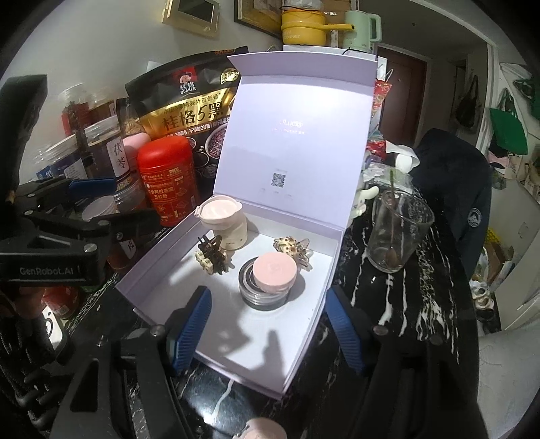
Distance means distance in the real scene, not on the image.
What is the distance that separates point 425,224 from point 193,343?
0.933 feet

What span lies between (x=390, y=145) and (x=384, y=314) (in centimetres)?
61.0

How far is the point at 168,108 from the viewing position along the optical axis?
304 mm

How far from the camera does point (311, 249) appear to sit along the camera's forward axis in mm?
324

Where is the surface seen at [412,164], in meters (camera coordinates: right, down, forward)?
(0.495, -0.238, 0.555)

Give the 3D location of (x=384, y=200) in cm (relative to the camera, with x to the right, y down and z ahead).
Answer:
(16.4, -4.6, 25.5)

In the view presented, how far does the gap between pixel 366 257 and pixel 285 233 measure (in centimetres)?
14.4

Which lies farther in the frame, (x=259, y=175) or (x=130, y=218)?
(x=259, y=175)

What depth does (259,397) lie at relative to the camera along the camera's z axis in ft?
0.55

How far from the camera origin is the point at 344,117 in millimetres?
245

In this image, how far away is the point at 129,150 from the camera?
28.4 centimetres

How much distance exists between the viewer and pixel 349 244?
340 millimetres

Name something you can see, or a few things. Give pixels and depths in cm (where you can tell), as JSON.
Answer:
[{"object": "dark marbled counter", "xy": [402, 304], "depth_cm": 24.7}, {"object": "clear jar", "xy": [263, 297]}, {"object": "pale hair clip", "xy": [293, 251]}, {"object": "red canister", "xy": [169, 179], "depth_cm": 30.2}, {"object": "glass cup", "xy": [398, 230]}, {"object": "pink lid", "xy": [274, 272], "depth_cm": 22.8}]

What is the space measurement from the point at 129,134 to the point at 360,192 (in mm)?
438

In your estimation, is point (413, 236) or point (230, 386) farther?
point (413, 236)

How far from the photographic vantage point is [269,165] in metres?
0.30

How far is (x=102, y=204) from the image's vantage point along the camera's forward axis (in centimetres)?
22.6

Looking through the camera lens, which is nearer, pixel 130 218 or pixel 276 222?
pixel 130 218
